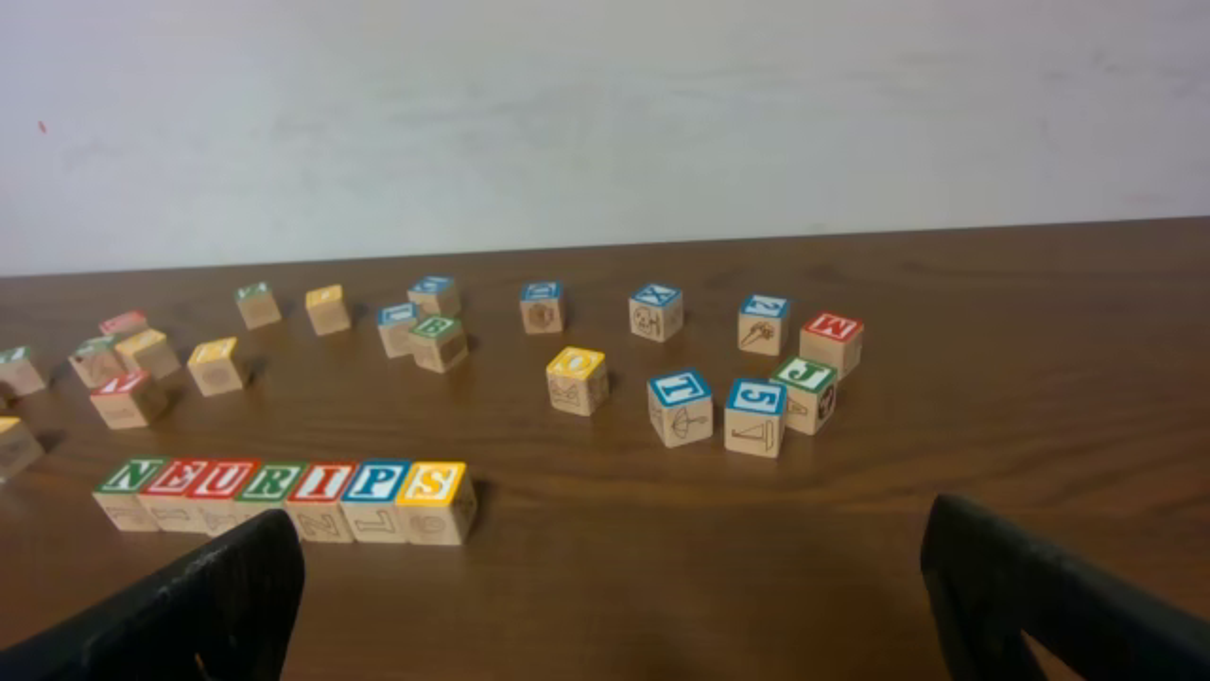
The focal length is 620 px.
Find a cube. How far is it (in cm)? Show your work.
Position in the image: (677, 400)
Endpoints: (672, 373), (689, 441)
Span in pixels = √((689 - 672)² + (441 - 373)²) = 70 px
True span ≈ 4.1 cm
Depth = focal length × true span / span in pixels = 620 × 4.1 / 70 = 36.3 cm
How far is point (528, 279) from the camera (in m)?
0.583
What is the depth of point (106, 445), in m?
0.427
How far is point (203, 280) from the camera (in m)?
0.669
